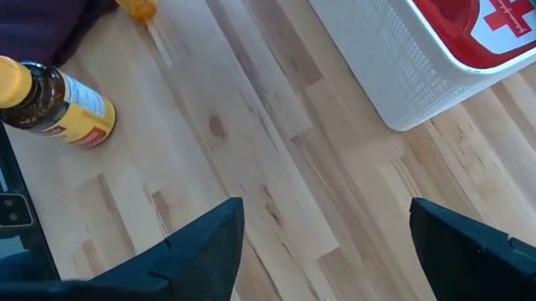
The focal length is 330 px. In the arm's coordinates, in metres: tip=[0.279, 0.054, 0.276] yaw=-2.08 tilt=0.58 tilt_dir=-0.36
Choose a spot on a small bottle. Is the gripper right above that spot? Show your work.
Small bottle: pixel (39, 99)
Going straight down, the gripper lands at: (336, 218)
Error right in the picture ≈ -0.290 m
Error up in the picture ≈ 0.114 m
Picture right, in the arm's axes = (cos(yaw), sin(yaw)) = (cos(-2.08), sin(-2.08)) = (-0.487, -0.873)
Picture up, in the arm's axes = (-sin(yaw), cos(yaw)) = (0.873, -0.487)
Move = error right * picture right + error up * picture up = -0.290 * (-0.487, -0.873) + 0.114 * (0.873, -0.487) = (0.241, 0.198) m
New position = tip + move = (0.279, 0.054) + (0.241, 0.198) = (0.520, 0.252) m
Length of the move = sqrt(0.241^2 + 0.198^2) = 0.312 m
Lined up (within 0.02 m)? 0.312 >= 0.02, so no
